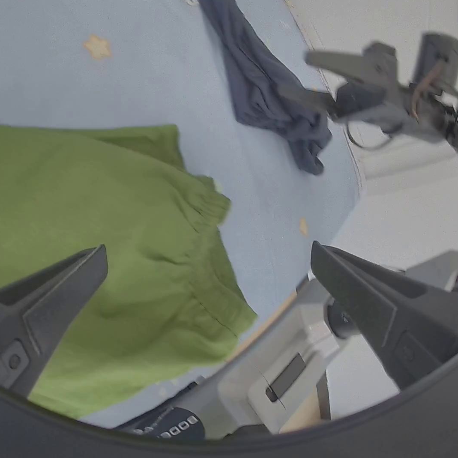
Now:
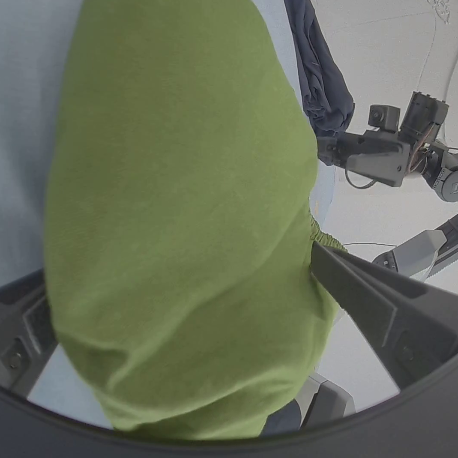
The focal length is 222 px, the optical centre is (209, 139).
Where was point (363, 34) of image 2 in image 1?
[351, 10]
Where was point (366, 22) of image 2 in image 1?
out of view
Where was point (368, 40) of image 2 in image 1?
[358, 15]
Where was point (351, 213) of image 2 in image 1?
[387, 213]
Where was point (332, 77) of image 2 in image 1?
[280, 82]
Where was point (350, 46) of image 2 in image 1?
[341, 27]
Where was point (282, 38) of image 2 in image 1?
[196, 66]
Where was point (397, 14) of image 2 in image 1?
out of view
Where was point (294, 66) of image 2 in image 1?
[225, 87]
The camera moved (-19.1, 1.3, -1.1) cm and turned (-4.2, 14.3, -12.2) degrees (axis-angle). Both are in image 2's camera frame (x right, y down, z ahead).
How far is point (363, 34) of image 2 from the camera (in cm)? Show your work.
In image 1: (351, 10)
Lens distortion: too large to triangulate
Depth: about 71.8 cm
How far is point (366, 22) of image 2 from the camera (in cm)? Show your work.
In image 1: out of view, so can't triangulate
Depth: about 70.6 cm
